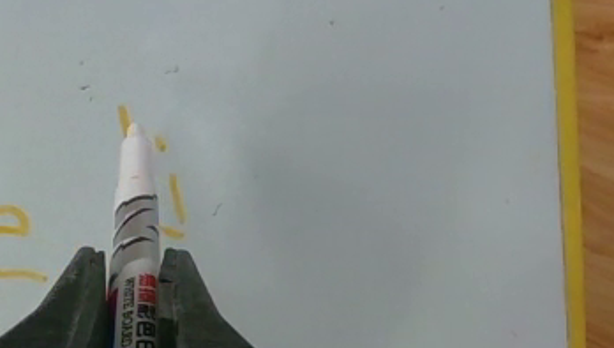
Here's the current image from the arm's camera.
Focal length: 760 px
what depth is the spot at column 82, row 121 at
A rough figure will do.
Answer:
22 centimeters.
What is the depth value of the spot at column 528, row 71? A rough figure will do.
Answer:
23 centimeters.
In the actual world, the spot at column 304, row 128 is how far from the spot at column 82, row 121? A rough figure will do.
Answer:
7 centimeters.
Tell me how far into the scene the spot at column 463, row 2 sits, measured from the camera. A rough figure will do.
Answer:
22 centimeters.
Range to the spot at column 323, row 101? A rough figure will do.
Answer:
22 centimeters.
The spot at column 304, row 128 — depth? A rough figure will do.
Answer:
23 centimeters.
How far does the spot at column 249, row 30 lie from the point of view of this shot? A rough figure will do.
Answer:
21 centimeters.
